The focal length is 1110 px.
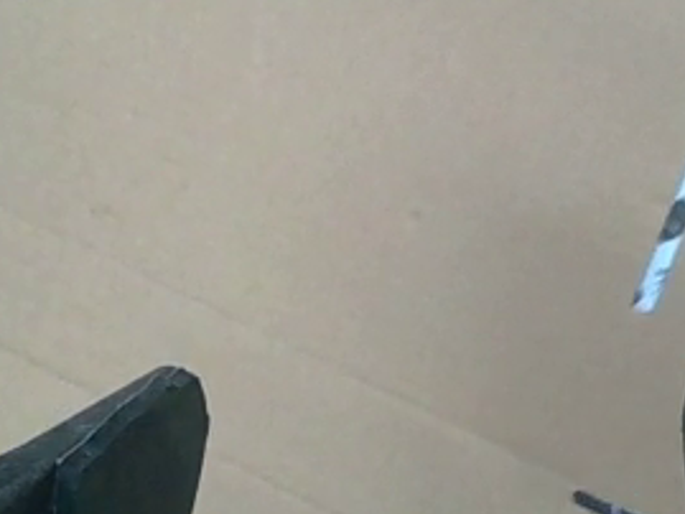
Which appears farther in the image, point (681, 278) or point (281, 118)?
point (281, 118)

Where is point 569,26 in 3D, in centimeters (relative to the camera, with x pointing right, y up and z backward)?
(5.0, 5.0, -23.6)

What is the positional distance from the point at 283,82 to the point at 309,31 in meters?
0.013

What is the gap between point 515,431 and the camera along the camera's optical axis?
0.772 feet

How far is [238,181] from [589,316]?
0.295 ft

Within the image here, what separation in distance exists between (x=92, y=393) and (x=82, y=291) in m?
0.025

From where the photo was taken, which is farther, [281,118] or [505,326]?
[281,118]

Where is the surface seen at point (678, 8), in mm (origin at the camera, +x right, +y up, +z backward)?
(71, 53, -226)

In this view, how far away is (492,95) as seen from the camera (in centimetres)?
24.2

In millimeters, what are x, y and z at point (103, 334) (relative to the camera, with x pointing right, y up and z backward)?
(-57, -19, -280)

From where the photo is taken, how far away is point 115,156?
0.282m

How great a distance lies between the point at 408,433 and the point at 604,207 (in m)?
0.066

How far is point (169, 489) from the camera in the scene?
0.454 ft

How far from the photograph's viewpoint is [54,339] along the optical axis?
0.286 metres

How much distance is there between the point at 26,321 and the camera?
0.290 m

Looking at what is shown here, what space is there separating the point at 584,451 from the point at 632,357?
22 millimetres

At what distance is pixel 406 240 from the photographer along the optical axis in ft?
0.815

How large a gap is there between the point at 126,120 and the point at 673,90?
0.134m

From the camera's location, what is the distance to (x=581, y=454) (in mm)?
229

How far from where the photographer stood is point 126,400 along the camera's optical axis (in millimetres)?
131
